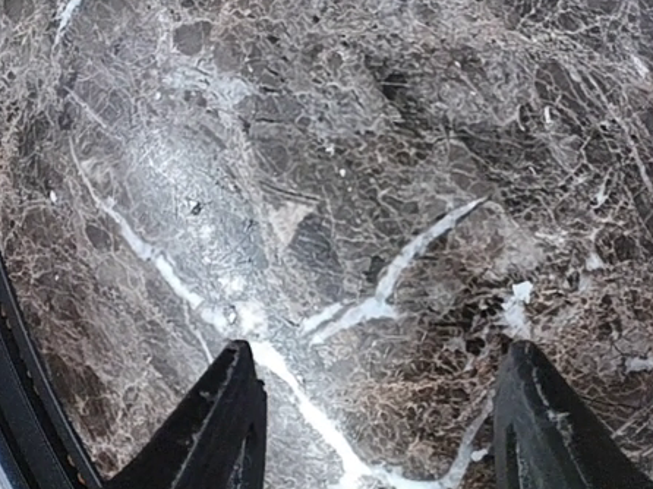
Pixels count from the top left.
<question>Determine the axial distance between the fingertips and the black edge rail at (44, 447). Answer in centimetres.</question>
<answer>2.3 cm</answer>
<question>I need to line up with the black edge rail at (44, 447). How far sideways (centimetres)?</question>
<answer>Left 14.3 cm</answer>
